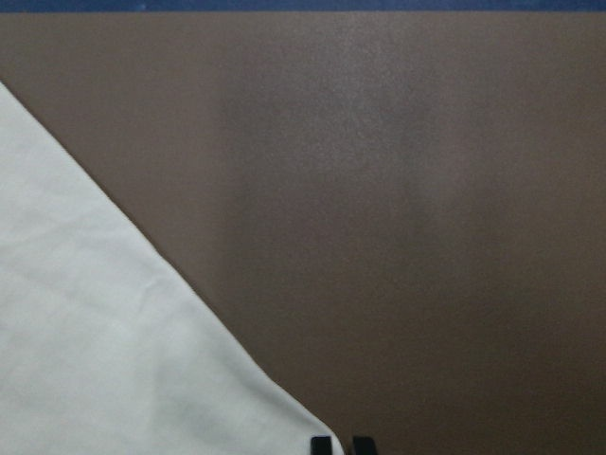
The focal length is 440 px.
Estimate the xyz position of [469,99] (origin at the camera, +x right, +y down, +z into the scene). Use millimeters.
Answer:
(68, -52, 180)

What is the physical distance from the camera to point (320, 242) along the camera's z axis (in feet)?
0.57

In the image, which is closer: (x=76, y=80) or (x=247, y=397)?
(x=247, y=397)

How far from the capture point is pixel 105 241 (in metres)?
0.18

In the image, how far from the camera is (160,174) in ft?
0.60

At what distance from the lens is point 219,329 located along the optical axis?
16.6 centimetres

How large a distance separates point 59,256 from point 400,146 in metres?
0.14

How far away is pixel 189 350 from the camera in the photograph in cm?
16.6

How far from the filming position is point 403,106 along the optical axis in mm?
182

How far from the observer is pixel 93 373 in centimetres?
16.7

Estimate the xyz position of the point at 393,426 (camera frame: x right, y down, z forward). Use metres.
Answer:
(0.032, 0.073, 0.159)

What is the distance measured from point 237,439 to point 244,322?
0.04 metres

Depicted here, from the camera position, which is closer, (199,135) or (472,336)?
(472,336)

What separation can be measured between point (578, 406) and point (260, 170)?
14.7cm

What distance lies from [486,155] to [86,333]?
6.80 inches

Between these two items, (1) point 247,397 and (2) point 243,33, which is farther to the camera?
(2) point 243,33

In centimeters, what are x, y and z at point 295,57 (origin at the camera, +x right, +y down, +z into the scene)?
(-0.4, -7.3, 18.9)

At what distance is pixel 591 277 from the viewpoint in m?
0.16

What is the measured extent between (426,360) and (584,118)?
0.379ft

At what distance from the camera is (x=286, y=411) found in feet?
0.52

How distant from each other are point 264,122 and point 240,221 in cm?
4.3
